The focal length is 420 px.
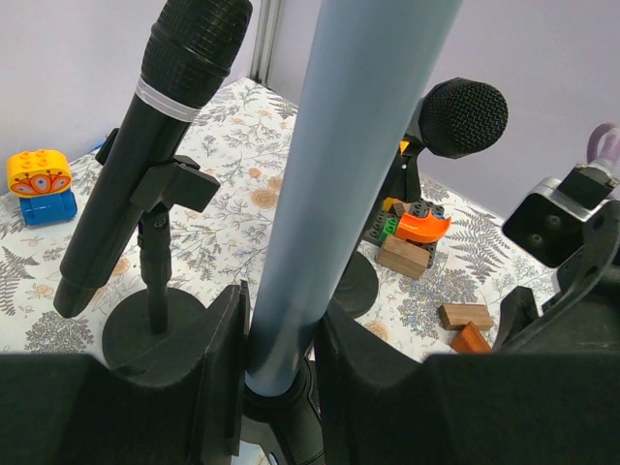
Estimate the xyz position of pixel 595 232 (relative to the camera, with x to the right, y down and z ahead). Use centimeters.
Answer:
(13.1, 0.0, 19.9)

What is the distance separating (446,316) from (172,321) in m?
0.319

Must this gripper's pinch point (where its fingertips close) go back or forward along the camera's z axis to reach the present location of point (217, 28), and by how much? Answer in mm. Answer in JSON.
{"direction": "forward", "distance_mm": 60}

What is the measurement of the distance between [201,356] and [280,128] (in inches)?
26.48

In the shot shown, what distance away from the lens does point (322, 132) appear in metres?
0.068

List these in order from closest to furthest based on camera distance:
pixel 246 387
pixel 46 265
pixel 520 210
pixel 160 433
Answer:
pixel 160 433 → pixel 246 387 → pixel 520 210 → pixel 46 265

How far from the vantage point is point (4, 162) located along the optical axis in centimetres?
47.4

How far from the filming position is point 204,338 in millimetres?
91

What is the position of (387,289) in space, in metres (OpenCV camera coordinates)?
(0.097, 0.072, 0.536)

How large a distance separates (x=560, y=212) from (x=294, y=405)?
203mm

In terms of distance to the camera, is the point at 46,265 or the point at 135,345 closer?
the point at 135,345

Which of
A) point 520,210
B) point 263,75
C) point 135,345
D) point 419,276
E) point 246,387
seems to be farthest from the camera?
point 263,75

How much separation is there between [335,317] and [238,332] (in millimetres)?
26

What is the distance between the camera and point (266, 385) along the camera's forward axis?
0.122 metres

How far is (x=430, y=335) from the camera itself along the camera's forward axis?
503 millimetres

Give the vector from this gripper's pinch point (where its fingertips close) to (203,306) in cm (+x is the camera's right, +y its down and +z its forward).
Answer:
(-10.5, 6.0, 29.7)

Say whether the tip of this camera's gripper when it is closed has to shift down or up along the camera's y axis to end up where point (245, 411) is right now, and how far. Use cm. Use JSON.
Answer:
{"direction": "down", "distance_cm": 3.3}

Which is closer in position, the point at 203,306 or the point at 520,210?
the point at 520,210

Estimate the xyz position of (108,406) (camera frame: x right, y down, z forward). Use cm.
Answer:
(-1.9, 1.7, 3.8)

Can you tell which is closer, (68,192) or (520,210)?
(520,210)

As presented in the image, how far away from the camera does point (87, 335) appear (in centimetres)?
40.1

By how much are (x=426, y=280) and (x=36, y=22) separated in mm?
548

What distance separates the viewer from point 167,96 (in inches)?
8.49

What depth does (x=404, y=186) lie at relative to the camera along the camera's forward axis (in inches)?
14.06

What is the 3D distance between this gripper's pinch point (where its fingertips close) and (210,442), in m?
0.080

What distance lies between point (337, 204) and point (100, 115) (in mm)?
594

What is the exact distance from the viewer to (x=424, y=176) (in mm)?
786
